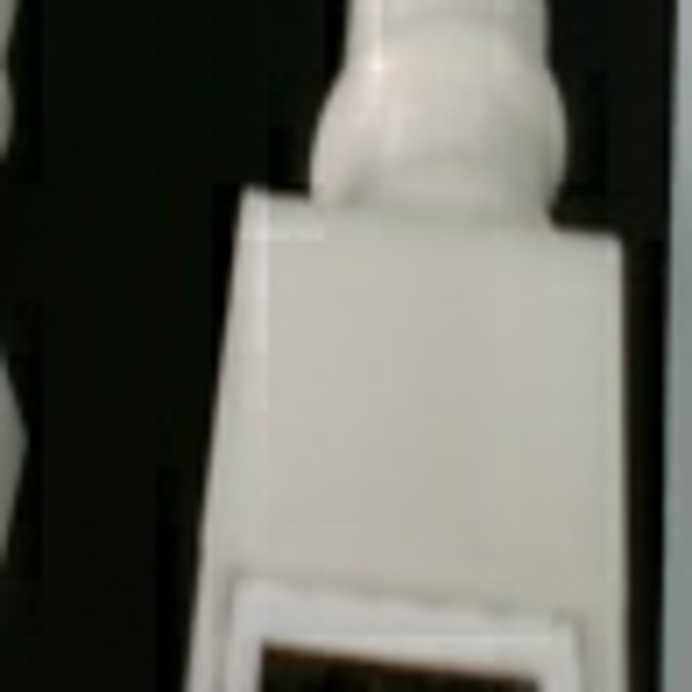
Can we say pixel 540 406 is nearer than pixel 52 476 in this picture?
Yes

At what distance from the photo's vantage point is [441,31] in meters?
0.097

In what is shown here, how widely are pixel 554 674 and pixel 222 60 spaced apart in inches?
2.92

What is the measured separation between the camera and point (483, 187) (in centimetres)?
9.2

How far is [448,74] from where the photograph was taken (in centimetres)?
9.5

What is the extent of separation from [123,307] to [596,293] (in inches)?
2.34

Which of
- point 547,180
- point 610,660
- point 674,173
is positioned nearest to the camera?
point 610,660

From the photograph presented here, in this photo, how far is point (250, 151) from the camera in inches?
5.11

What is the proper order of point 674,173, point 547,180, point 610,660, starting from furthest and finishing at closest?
point 674,173 > point 547,180 > point 610,660

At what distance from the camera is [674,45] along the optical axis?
0.131m

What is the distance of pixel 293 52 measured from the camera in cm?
13.4

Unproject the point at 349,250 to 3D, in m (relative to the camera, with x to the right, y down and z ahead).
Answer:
(0.000, -0.004, 0.085)

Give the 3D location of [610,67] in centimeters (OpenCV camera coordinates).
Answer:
(3.1, -1.9, 13.1)

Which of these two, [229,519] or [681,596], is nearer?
[229,519]

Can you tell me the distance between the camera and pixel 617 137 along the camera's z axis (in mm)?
127

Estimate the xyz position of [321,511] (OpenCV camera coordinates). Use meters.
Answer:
(-0.002, 0.007, 0.079)

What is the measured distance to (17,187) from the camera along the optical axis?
0.427 ft

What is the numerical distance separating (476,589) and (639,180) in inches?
2.29

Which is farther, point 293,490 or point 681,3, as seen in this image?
point 681,3

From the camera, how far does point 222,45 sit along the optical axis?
5.33 inches

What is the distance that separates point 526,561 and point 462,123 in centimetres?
2.6

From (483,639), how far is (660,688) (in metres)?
0.038
